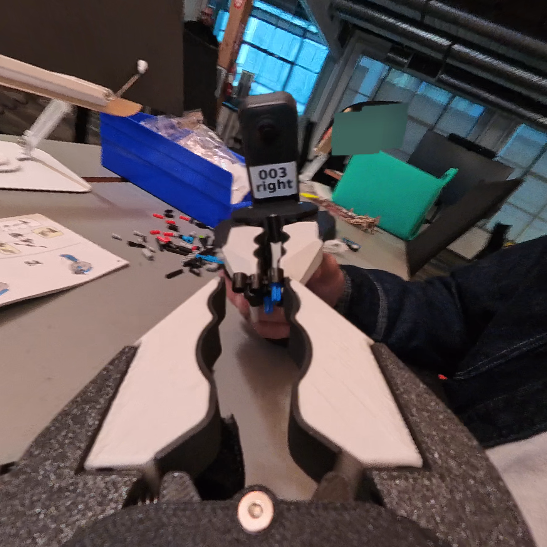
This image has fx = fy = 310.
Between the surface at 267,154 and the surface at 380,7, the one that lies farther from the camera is the surface at 380,7.
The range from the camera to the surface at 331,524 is 2 inches.
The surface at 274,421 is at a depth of 10 inches.
